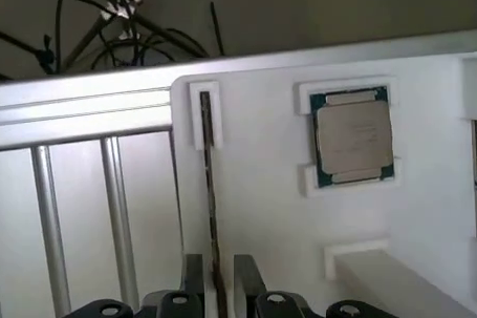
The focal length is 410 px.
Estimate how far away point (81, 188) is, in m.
0.239
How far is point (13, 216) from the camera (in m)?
0.236
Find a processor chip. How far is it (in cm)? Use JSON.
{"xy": [351, 119], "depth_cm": 22.8}
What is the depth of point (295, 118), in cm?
23.9
